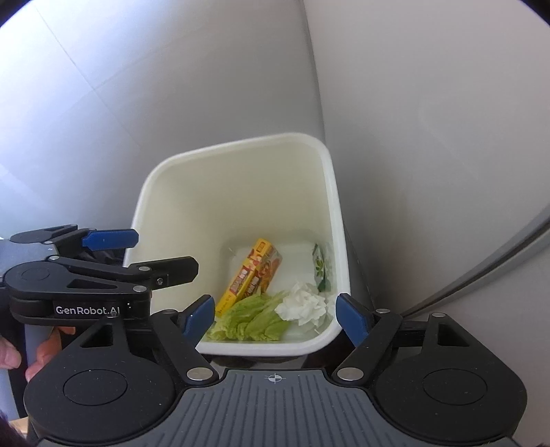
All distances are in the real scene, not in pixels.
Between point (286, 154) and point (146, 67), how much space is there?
236 mm

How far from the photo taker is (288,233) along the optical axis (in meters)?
0.371

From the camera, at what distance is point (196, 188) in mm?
300

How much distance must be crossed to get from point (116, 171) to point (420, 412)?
51.1 centimetres

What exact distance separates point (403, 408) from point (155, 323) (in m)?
0.077

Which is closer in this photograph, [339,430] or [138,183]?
[339,430]

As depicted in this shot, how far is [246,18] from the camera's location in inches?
9.33

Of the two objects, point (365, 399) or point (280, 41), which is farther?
point (280, 41)

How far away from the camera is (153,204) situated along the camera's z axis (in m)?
0.257

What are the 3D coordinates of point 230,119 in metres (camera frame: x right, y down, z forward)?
(-0.077, -0.184, 0.373)

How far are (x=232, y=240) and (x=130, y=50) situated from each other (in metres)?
0.322

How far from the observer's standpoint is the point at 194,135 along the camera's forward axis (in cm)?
38.3

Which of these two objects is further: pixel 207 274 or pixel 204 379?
pixel 207 274

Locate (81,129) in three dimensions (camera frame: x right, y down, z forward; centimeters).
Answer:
(-31.9, -17.2, 29.7)

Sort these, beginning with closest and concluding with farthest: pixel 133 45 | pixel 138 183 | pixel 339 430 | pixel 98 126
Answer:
pixel 339 430 → pixel 133 45 → pixel 98 126 → pixel 138 183

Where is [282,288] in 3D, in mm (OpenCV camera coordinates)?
(4, 73, 362)

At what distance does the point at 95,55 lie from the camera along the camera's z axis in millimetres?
211

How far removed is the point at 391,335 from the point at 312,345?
0.386 feet

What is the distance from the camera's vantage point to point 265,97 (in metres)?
0.353

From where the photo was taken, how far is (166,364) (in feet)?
0.197

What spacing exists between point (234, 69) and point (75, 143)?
292 mm

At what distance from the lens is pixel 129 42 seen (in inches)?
8.56

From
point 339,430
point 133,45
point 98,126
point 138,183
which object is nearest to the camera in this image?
point 339,430
